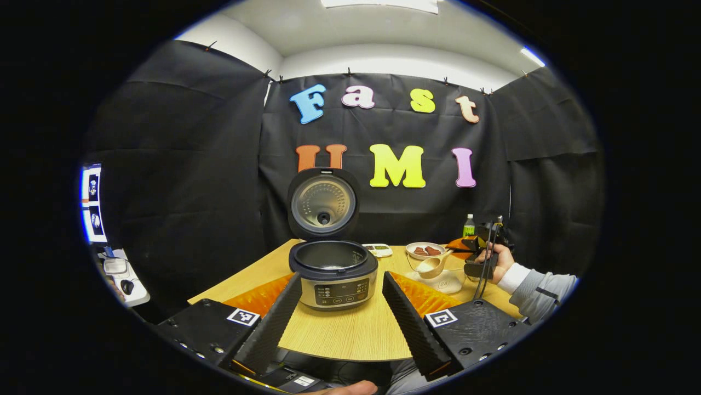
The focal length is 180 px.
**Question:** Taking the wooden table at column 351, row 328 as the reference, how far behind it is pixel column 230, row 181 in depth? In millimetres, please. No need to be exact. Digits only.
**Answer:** 524

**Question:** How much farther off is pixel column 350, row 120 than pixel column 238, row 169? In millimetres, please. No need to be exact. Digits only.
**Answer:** 164

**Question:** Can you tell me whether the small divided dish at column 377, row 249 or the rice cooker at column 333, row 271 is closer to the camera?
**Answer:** rice cooker

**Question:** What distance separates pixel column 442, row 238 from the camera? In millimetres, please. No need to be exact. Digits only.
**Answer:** 990

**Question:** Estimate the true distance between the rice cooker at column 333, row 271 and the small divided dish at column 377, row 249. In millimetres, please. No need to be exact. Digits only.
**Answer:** 510

